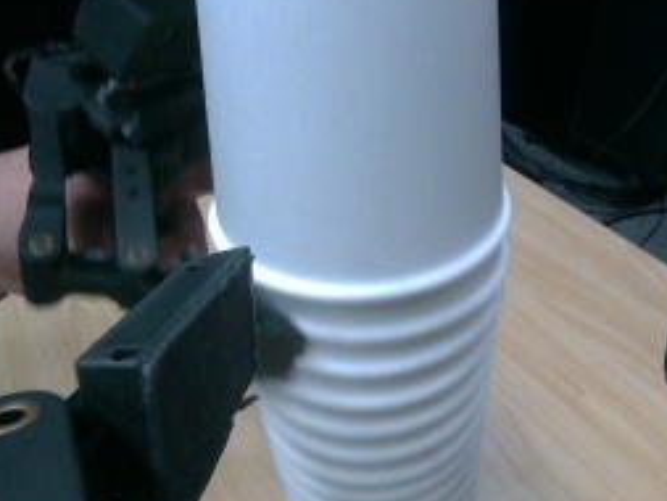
From where the picture was taken, the spot at [441, 61] is about 117 millimeters away.
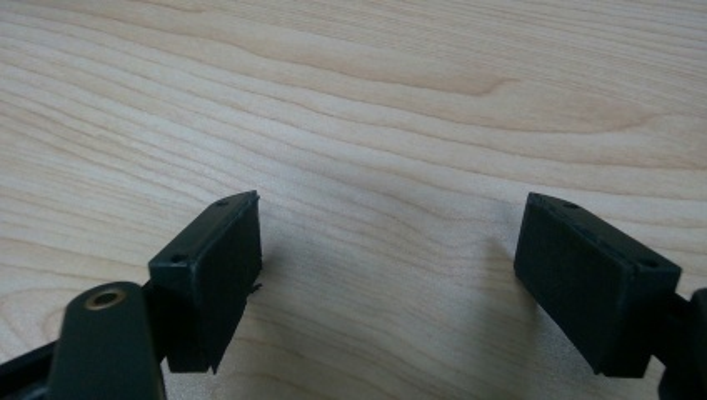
From where the picture was taken, the spot at [84, 29] is about 156 millimeters away.
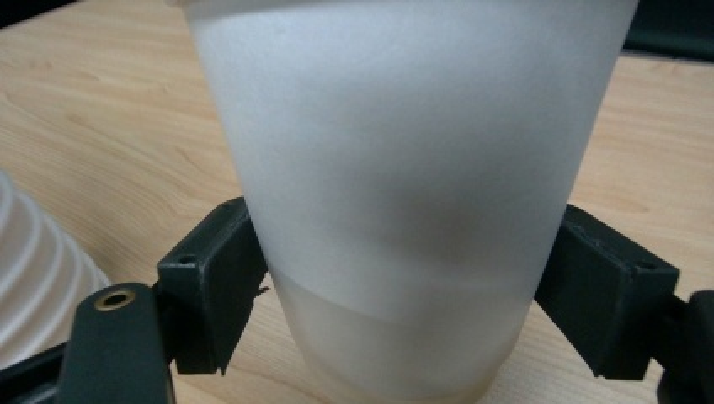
From where the picture was taken, the spot at [479, 292] is about 67 millimeters away.
